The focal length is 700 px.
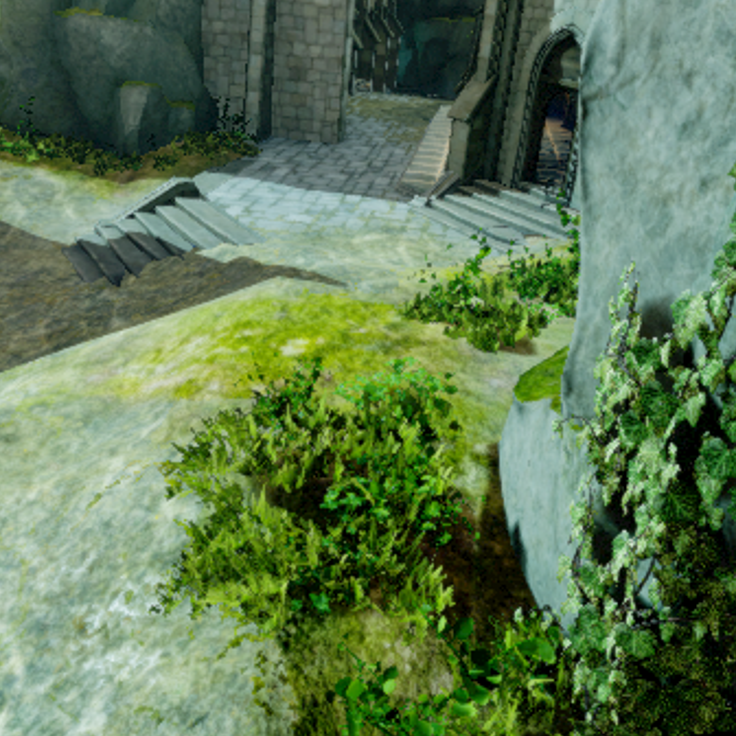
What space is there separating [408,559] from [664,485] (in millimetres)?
2438

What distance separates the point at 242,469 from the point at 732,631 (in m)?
3.80

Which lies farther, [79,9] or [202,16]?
[202,16]

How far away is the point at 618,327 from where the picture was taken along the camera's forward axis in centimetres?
427

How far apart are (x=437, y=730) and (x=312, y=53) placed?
2249 centimetres

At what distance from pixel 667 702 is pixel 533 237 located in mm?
12881

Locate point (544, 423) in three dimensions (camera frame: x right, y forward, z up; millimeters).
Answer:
(1360, 5641, -397)

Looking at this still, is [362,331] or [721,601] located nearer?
[721,601]

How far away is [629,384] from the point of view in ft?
13.3

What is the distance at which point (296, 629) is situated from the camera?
5.15 m

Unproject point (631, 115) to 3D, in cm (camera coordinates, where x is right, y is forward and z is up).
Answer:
(159, 416, 155)

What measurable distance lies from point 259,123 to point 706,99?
69.0 feet

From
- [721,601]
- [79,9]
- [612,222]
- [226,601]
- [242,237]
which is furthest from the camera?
[79,9]

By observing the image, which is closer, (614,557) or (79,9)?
(614,557)

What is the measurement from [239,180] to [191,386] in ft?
40.2

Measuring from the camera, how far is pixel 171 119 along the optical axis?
20.8 m

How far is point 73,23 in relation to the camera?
757 inches

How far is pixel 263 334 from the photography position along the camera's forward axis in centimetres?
909

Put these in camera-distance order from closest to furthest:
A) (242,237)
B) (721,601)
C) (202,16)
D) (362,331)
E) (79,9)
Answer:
(721,601)
(362,331)
(242,237)
(79,9)
(202,16)

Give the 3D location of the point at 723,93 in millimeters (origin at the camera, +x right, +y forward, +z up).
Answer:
(1872, 3636, 1465)

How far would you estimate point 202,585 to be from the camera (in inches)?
209

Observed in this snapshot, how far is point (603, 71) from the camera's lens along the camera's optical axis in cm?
422

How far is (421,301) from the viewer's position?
1050cm
